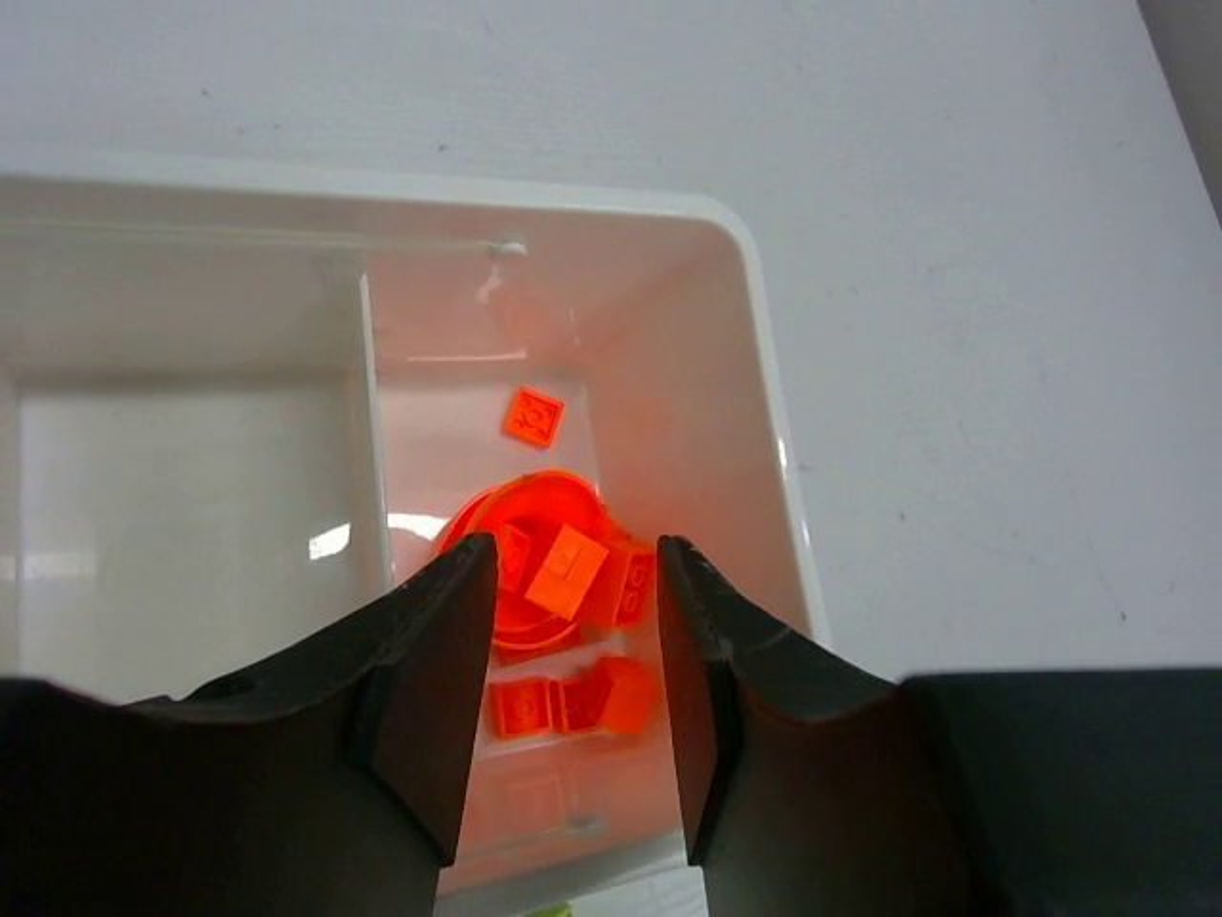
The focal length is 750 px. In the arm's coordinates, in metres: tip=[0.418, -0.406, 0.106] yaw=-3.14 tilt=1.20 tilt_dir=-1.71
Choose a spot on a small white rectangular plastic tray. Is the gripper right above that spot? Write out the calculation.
Small white rectangular plastic tray: at (768, 402)
Where the gripper would land: (523, 583)
Error right in the picture ≈ 0.042 m
Error up in the picture ≈ 0.036 m
Picture right, in the arm's axes = (cos(yaw), sin(yaw)) = (cos(-3.14), sin(-3.14)) = (-1.000, -0.002)
Picture up, in the arm's axes = (-sin(yaw), cos(yaw)) = (0.002, -1.000)
Move = error right × picture right + error up × picture up = 0.042 × (-1.000, -0.002) + 0.036 × (0.002, -1.000) = (-0.042, -0.036) m
Target = tip + move = (0.418, -0.406) + (-0.042, -0.036) = (0.376, -0.442) m
Distance to move = √((-0.042)² + (-0.036)²) = 0.055 m
Lined up (within 0.02 m)? 0.055 ≥ 0.02, so no
